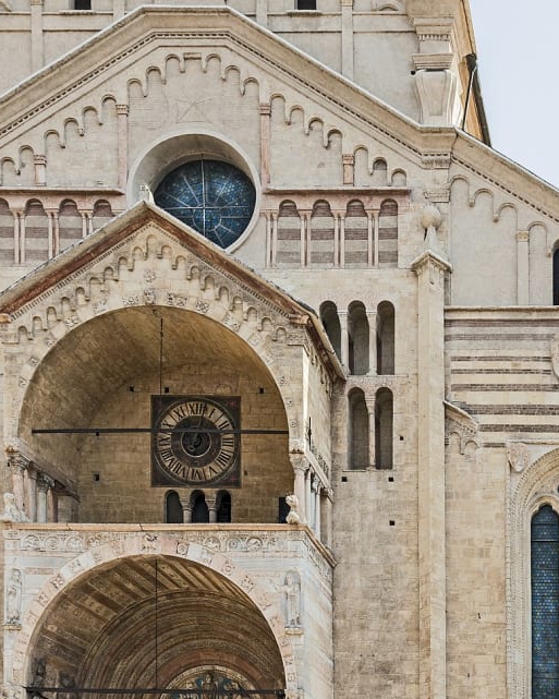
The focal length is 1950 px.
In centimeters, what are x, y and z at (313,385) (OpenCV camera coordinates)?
(52, 56, 3019)

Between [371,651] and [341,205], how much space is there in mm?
7310

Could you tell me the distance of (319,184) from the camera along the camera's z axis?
1275 inches

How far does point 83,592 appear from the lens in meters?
30.3

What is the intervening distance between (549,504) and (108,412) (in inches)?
299

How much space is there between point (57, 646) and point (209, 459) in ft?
13.3

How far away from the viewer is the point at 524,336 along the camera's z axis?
3180cm

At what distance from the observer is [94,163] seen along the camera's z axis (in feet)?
107

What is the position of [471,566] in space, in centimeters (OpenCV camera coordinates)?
(308, 348, 3134)

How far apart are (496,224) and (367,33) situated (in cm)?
410

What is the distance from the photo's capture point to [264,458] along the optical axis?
32.3 metres

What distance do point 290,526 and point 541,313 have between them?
6.04 metres

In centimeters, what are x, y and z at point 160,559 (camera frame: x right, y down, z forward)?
(-180, 319, 2959)

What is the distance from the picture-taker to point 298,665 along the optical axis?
93.2 feet

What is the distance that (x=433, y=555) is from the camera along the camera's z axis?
31.1 metres

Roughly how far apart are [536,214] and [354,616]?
724 centimetres

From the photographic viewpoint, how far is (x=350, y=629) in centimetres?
3142

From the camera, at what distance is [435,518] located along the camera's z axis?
31206 mm
